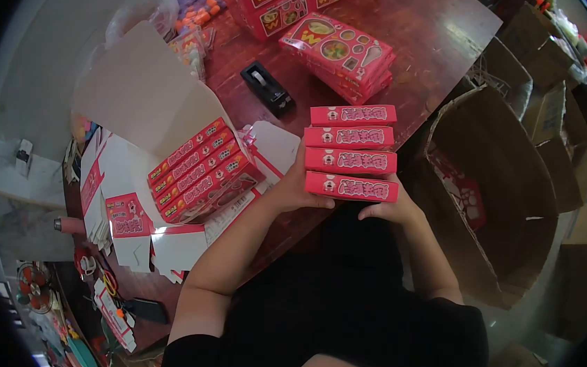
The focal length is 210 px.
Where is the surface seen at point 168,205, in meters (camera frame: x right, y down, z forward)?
(-0.238, 0.046, 0.359)

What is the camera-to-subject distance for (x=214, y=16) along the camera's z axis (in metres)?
0.631

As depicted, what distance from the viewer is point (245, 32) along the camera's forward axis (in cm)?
58.5

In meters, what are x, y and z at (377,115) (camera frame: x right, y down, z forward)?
(0.116, -0.094, 0.269)

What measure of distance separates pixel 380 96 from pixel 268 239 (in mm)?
443

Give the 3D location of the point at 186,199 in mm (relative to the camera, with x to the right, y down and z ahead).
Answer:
(-195, 32, 358)

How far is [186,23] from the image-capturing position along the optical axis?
605 millimetres

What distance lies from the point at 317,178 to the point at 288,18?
1.885 feet

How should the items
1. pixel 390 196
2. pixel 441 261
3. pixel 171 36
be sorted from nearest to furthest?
pixel 390 196 < pixel 441 261 < pixel 171 36

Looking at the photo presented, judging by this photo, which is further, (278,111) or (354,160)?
(278,111)

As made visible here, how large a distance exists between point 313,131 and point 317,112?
0.029 m

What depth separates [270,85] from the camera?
1.547ft

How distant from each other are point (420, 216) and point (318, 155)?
250 mm

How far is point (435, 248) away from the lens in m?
0.337

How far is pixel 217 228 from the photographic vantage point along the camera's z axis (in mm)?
471

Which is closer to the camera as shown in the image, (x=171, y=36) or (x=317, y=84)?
(x=317, y=84)

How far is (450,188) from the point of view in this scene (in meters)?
0.887

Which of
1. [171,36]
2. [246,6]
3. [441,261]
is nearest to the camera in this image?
[441,261]

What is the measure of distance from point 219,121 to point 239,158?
0.295ft

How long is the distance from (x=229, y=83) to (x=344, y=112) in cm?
43.3

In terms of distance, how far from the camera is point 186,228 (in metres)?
0.482

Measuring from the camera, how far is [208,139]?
0.377 m

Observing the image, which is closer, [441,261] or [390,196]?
[390,196]
